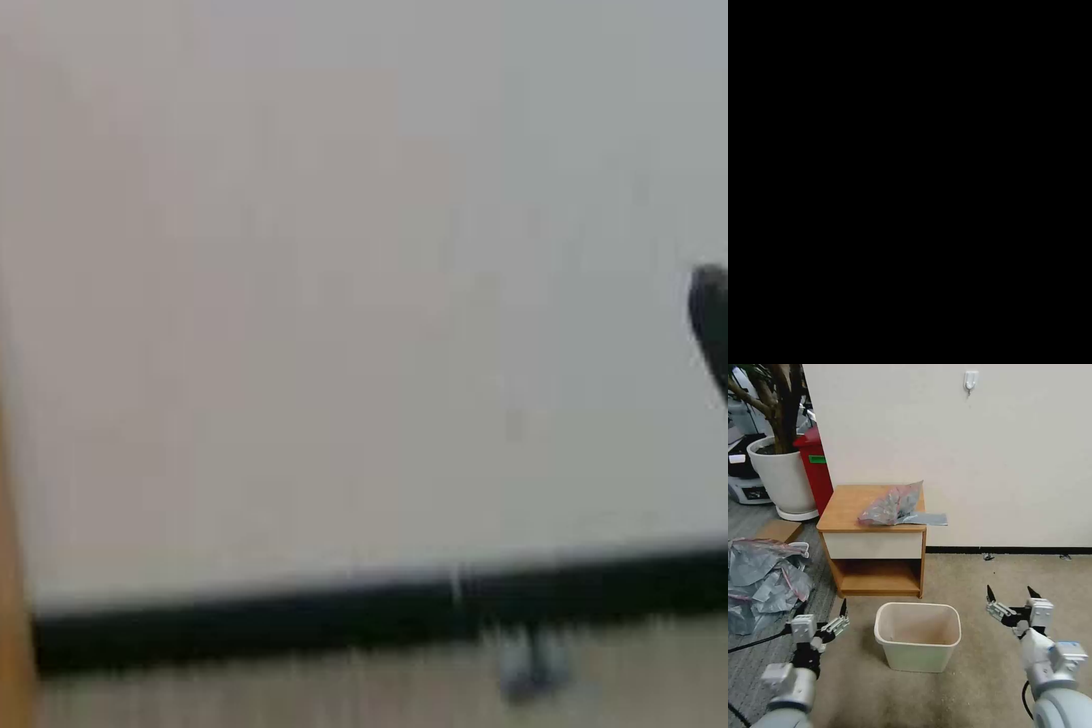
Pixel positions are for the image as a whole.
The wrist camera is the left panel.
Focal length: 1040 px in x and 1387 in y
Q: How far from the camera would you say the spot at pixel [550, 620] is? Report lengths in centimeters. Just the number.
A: 94.0
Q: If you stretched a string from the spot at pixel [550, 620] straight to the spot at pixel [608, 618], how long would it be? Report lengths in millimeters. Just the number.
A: 49
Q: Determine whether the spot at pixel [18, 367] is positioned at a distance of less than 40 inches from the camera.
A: yes
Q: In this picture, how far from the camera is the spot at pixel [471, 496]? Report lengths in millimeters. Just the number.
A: 908
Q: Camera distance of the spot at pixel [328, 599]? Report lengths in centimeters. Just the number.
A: 90.8
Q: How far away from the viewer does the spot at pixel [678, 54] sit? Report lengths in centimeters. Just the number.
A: 79.2
